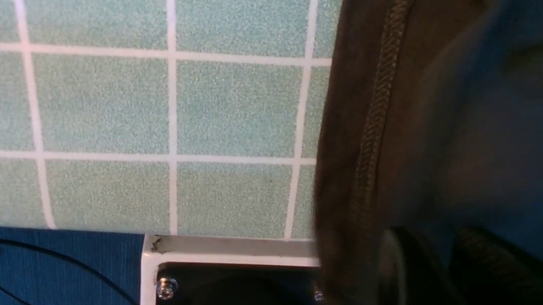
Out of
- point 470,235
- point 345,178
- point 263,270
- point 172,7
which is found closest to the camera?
point 470,235

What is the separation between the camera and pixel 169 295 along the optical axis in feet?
0.67

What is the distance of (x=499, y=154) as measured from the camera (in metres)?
0.18

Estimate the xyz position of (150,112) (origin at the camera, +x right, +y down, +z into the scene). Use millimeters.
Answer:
(-45, -15, 170)

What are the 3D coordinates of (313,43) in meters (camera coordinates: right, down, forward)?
(0.015, -0.039, 0.165)

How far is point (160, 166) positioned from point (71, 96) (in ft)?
0.14

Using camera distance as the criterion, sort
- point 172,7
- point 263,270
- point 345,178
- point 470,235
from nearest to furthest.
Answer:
point 470,235 → point 172,7 → point 345,178 → point 263,270

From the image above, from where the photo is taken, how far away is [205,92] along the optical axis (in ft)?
0.56

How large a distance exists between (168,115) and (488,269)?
0.12 metres

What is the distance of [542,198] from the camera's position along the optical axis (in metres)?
0.18

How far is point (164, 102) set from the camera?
0.17 m

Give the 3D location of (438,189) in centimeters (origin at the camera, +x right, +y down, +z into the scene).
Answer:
(6.3, 1.4, 17.8)

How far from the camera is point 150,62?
6.36 inches

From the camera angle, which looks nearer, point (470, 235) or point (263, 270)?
point (470, 235)

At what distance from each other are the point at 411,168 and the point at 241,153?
0.06 meters

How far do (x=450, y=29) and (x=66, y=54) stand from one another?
13.1 cm

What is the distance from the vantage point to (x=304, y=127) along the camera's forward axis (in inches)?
7.09

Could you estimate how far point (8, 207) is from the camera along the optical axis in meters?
0.18

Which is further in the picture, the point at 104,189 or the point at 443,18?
the point at 104,189

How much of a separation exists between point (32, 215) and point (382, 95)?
14.3 centimetres

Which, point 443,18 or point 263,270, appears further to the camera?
point 263,270

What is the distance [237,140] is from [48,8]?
0.08 metres

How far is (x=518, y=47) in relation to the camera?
163mm
